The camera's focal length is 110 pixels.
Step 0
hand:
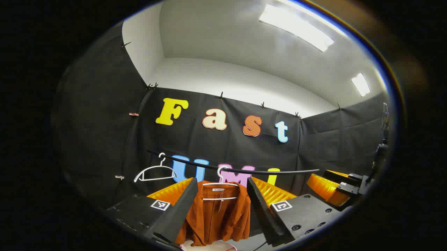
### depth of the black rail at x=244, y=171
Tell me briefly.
The black rail at x=244, y=171 sits about 16.4 in away.

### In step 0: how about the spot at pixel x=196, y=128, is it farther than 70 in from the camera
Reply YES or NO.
NO

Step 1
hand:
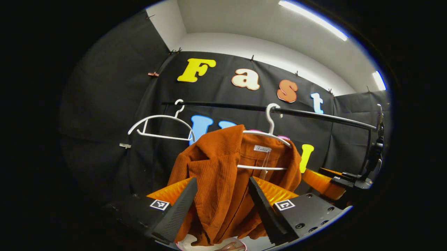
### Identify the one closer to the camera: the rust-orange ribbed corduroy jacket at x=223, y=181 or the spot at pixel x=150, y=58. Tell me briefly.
I'd say the rust-orange ribbed corduroy jacket at x=223, y=181.

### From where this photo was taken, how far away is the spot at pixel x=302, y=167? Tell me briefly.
Depth: 27.8 in.

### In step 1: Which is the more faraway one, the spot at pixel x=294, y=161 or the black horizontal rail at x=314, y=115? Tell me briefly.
Looks like the spot at pixel x=294, y=161.

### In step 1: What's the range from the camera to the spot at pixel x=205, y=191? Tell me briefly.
Somewhere near 7.2 in.

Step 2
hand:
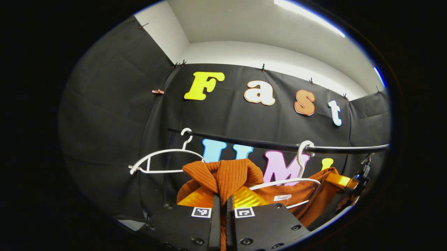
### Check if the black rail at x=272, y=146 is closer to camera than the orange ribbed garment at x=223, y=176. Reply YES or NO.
NO

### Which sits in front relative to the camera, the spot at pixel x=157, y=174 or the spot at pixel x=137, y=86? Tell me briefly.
The spot at pixel x=137, y=86 sits closer.

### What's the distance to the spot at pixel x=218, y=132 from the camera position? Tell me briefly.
Somewhere near 28.4 in.

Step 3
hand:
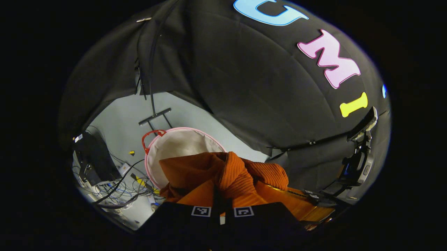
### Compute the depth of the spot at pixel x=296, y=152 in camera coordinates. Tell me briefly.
Approximately 20.7 in.

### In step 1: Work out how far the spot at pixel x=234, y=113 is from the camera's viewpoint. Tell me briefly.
31.3 in or so.

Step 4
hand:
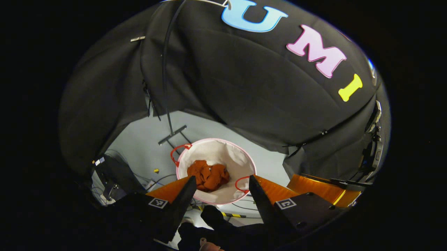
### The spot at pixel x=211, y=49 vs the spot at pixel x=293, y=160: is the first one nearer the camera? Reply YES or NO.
YES

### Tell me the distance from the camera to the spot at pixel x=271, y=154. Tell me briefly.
Approximately 28.2 in.

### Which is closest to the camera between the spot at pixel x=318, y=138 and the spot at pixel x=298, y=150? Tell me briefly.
The spot at pixel x=318, y=138, it seems.

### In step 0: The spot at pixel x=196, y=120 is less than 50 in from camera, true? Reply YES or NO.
YES

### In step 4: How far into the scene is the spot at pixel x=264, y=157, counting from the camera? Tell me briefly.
The camera is 27.4 in from the spot at pixel x=264, y=157.

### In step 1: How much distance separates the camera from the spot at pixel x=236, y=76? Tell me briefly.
Approximately 32.6 in.

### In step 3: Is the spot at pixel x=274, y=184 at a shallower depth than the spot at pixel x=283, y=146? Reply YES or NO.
YES

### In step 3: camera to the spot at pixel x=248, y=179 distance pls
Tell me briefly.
That's 3.7 in.

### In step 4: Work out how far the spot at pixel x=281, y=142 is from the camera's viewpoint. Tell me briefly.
24.8 in from the camera.

